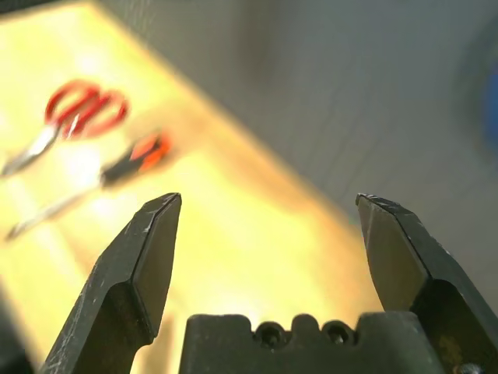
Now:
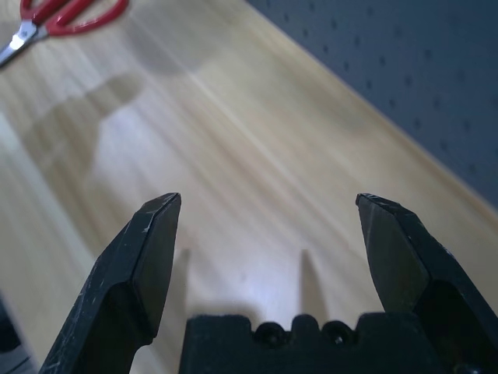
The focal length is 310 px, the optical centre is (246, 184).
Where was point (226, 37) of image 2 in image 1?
[200, 138]
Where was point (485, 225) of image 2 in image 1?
hidden
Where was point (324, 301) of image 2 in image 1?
hidden
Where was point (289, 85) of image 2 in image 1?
[245, 174]
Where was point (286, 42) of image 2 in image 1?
[243, 142]
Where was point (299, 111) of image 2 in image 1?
[253, 193]
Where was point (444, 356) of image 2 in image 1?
on the gripper
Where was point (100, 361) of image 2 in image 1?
on the gripper
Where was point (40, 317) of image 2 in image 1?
hidden
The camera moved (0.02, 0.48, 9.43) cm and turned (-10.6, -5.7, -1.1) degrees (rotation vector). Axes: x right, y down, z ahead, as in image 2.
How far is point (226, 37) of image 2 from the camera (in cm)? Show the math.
Match in image 1: (200, 138)
Lens distortion: small
Corrected for the turn = (200, 138) rotated by (10.6, 5.7, 1.1) degrees = (231, 77)
Parallax in y = 77 - 37 = 40 px
Pixels from centre = 77 - 184 = -107 px
Depth = (focal length × move down - pixels from centre × move ahead) / parallax = (310 × 0.48 - (-107) × 9.43) / 40 = (148.8 - (-1009.01)) / 40 = 1157.81 / 40 = 28.9 cm
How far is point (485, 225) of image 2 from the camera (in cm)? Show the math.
Match in image 1: hidden, so can't triangulate
Depth ≈ 20.9 cm
